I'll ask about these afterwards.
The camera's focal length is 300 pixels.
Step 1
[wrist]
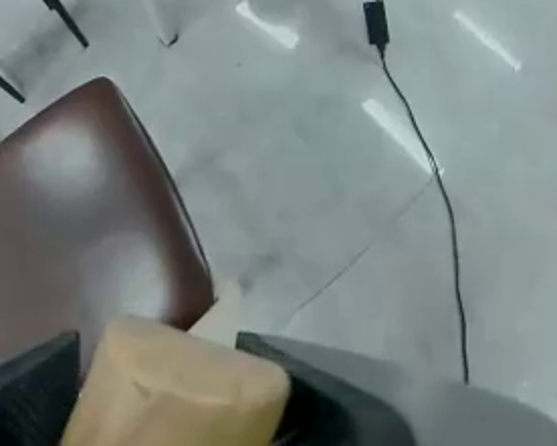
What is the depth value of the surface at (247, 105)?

76 cm.

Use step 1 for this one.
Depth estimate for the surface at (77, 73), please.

74 cm.

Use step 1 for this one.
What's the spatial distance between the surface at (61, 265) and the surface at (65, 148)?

14 cm.

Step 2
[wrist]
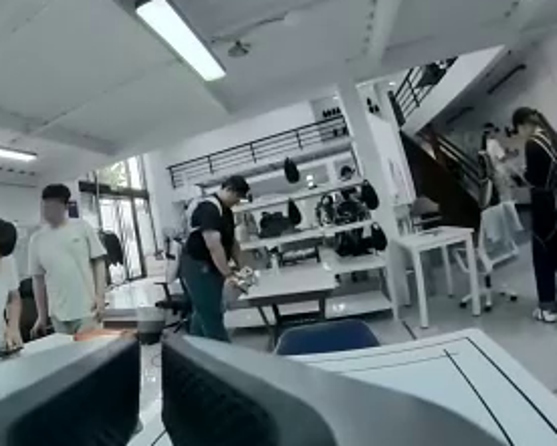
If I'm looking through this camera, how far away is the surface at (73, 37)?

165 cm.

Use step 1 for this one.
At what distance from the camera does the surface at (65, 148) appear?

29 cm.

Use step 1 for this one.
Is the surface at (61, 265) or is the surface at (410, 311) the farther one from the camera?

The surface at (410, 311).

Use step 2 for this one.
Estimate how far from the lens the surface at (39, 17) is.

132 cm.

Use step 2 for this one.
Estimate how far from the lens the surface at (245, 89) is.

359 cm.

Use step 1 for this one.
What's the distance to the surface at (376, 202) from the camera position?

75 cm.

